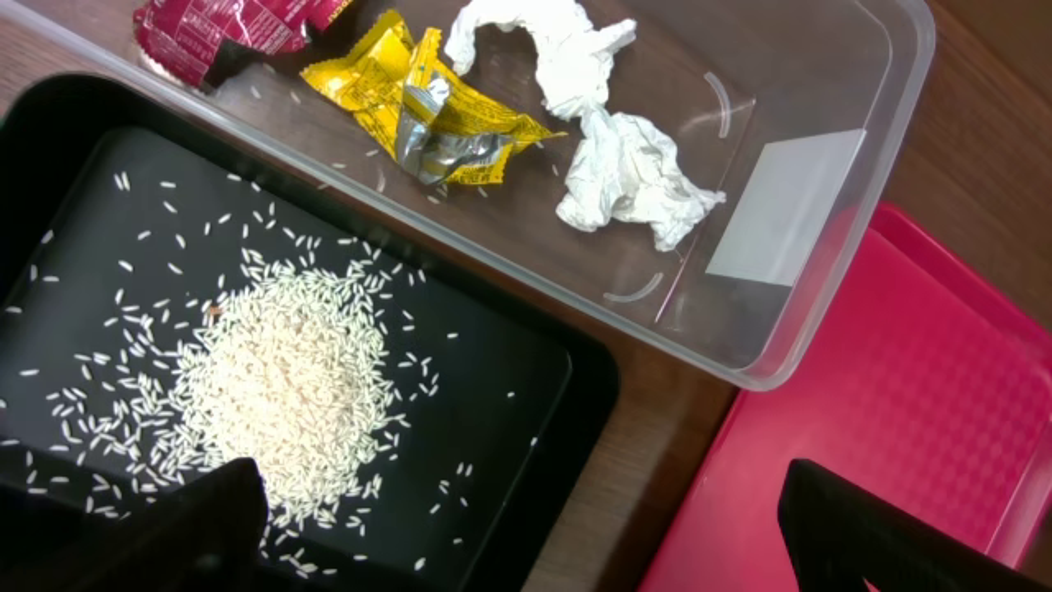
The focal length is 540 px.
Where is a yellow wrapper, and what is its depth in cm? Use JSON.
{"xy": [451, 134], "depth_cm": 24.1}
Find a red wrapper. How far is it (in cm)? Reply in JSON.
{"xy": [184, 27], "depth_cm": 21.4}
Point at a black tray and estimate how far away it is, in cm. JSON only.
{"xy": [86, 132], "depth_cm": 22.0}
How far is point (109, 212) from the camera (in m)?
0.23
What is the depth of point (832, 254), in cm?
22.8
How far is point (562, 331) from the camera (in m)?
0.28
